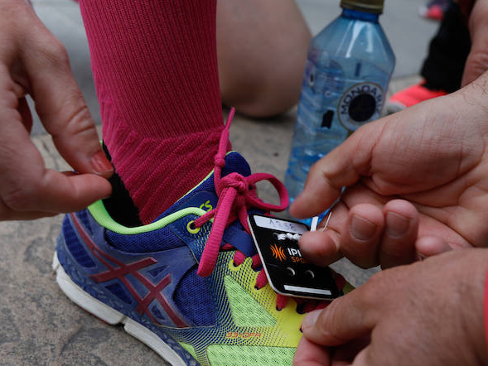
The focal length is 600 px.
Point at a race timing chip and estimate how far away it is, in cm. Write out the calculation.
Location: (289, 259)
Endpoints: (252, 214), (324, 299)
Apparent size = sqrt((324 - 252)**2 + (299 - 214)**2) = 111 px
Actual size ~ 6.6 cm
Distance from the camera = focal length * actual size / apparent size = 600 * 6.6 / 111 = 35.7 cm
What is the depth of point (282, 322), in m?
0.34
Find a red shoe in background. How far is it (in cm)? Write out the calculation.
Location: (411, 97)
Endpoints: (385, 106), (442, 90)
Apparent size = sqrt((442 - 385)**2 + (106 - 90)**2) = 59 px
Actual size ~ 7.7 cm
Distance from the camera = focal length * actual size / apparent size = 600 * 7.7 / 59 = 78.3 cm
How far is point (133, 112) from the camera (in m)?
0.36
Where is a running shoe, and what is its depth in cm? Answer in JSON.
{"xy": [202, 300], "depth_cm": 35.7}
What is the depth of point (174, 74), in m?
0.35
